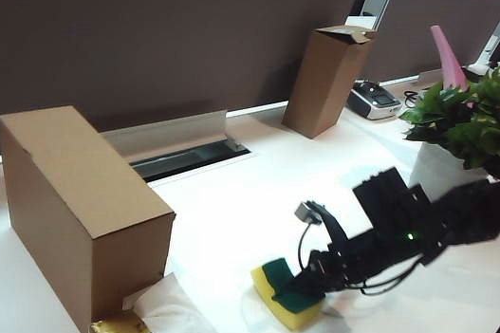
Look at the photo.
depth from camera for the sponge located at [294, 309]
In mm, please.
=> 582 millimetres
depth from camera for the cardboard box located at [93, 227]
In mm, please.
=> 399 millimetres
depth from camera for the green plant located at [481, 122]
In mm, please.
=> 804 millimetres
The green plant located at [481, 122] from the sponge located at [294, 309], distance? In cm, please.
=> 52.7 centimetres
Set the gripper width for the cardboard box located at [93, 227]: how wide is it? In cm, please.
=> 25.5 centimetres
